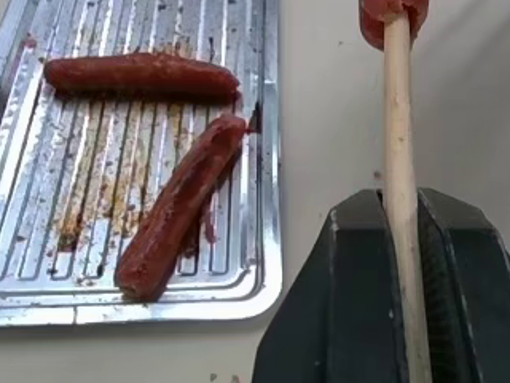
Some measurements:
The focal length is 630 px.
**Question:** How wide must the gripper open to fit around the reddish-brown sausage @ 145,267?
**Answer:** approximately 19 mm

